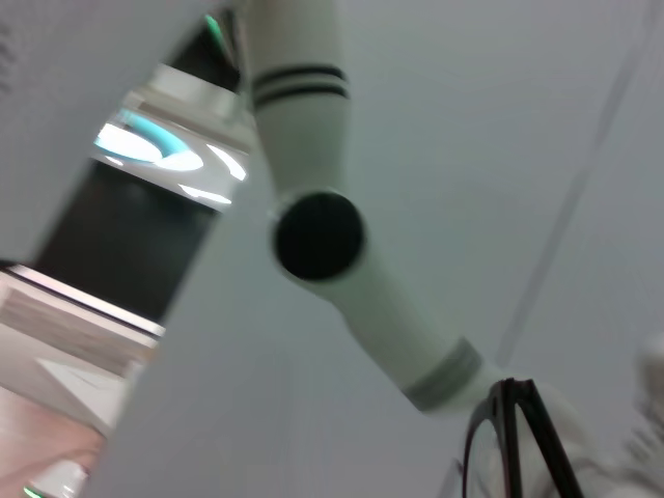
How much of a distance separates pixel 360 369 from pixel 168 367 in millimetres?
230

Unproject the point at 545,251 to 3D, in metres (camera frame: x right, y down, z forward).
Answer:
(0.248, 0.001, 0.759)

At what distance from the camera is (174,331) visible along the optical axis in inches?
30.06

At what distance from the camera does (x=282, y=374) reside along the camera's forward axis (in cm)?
74.7

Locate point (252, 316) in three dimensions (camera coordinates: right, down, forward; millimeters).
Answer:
(-105, 81, 761)

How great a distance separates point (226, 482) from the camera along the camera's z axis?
73.0 centimetres

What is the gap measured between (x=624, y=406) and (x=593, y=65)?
0.42 m

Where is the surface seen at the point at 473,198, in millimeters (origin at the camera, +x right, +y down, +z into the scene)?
(167, -65, 781)

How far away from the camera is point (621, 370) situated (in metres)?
0.73

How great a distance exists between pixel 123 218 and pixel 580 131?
1.90m

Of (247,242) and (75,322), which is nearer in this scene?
(247,242)

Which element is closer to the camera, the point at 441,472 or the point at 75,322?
the point at 441,472

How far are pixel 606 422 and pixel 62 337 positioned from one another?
1.90m

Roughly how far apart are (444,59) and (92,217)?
73.07 inches

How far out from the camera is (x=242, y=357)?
2.471ft

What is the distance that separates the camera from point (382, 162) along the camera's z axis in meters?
0.80

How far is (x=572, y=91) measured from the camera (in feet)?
2.63

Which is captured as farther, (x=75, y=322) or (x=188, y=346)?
(x=75, y=322)

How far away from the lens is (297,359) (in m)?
0.75

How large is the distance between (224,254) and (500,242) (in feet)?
1.11

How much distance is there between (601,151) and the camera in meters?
0.78
